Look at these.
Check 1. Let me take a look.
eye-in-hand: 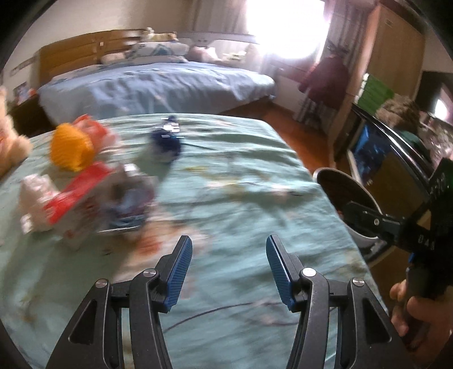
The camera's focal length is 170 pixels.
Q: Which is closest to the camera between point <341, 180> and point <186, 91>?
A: Point <341, 180>.
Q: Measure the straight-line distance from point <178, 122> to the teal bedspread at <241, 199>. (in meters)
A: About 0.224 m.
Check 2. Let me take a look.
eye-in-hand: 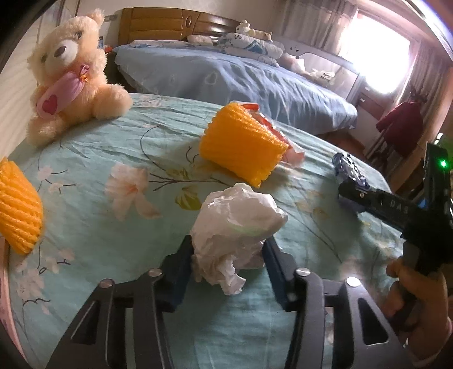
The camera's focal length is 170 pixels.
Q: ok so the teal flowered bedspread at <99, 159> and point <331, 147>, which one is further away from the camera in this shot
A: Point <331, 147>.
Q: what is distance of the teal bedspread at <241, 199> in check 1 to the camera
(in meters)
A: About 0.222 m.
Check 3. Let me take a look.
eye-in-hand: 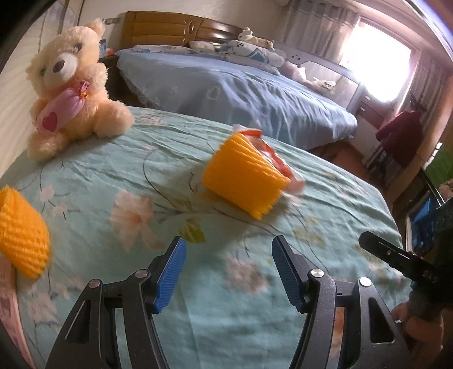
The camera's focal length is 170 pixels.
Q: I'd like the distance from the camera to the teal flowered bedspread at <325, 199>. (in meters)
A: About 0.251 m.
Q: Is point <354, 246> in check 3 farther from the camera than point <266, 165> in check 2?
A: Yep.
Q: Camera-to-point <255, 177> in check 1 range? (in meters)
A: About 0.254 m.
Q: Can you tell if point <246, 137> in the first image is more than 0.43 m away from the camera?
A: Nope.
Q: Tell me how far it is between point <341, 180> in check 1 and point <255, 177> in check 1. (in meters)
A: About 0.269 m.
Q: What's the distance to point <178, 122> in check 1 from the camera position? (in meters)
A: About 0.335 m.
